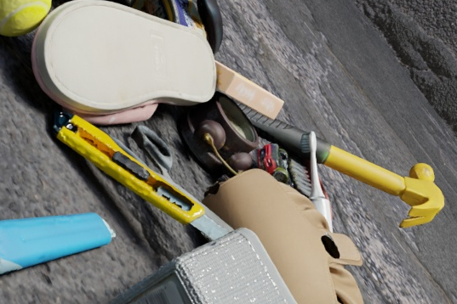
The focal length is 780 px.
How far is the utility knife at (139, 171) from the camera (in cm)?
65.1
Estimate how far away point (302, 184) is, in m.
0.926
